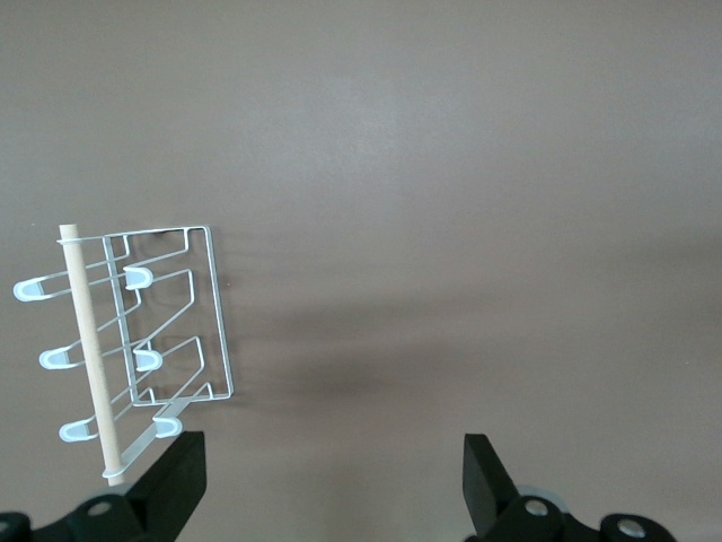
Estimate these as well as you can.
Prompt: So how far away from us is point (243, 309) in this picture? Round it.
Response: It's 56 cm away.

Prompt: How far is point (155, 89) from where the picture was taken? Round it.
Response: Looks like 52 cm.

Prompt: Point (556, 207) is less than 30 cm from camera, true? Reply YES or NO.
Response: NO.

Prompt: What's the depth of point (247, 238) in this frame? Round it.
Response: Its depth is about 55 cm.

